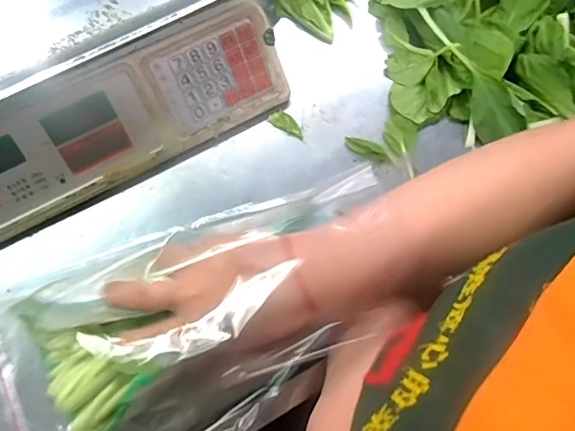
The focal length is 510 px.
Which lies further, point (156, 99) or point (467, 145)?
point (467, 145)

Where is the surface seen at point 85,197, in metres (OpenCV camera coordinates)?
(-0.186, -0.018, 0.457)

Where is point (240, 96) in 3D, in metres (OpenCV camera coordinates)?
(-0.046, -0.116, 0.478)

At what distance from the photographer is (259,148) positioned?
496mm

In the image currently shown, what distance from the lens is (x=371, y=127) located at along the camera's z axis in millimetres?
513

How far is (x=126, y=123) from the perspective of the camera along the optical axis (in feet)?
1.47

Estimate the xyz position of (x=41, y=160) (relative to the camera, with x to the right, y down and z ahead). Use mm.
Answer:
(-215, -49, 430)

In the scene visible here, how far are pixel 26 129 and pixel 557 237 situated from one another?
1.298 ft

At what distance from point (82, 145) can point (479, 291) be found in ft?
1.12

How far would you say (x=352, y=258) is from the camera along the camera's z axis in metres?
0.34

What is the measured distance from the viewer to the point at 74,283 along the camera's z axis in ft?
1.32

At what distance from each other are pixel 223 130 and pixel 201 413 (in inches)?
9.82

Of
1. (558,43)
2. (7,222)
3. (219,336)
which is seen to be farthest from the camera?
(558,43)

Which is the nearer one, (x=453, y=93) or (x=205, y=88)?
(x=205, y=88)

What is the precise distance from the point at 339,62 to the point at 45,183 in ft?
1.04

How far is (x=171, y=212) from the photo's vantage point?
47.9 centimetres

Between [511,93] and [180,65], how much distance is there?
332 millimetres

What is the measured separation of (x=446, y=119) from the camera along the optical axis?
1.708 ft

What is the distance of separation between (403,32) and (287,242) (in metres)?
0.32

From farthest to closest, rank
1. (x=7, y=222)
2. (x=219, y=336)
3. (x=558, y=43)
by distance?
(x=558, y=43)
(x=7, y=222)
(x=219, y=336)

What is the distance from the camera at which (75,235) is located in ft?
1.50

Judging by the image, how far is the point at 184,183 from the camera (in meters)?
0.49

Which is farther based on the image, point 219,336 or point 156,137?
point 156,137
